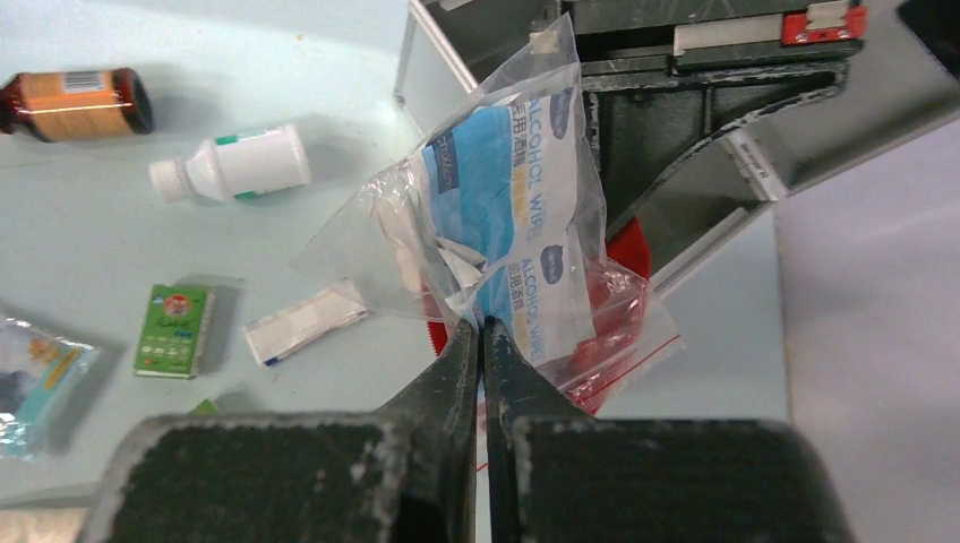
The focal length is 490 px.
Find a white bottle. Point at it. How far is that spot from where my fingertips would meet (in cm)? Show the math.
Where the fingertips would meet: at (482, 329), depth ~ 14.9 cm
White bottle: at (241, 166), depth ~ 33.4 cm
Forward = object depth - fingertip depth = 33.4 - 14.9 = 18.5 cm
Right of the fingertips ~ -16.7 cm
Down from the fingertips ~ -9.1 cm
Distance = sqrt(forward**2 + right**2 + down**2) = sqrt(18.5**2 + (-16.7)**2 + (-9.1)**2) = 26.5 cm
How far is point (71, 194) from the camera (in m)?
0.338
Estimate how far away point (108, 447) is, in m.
0.313
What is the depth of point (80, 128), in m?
0.323
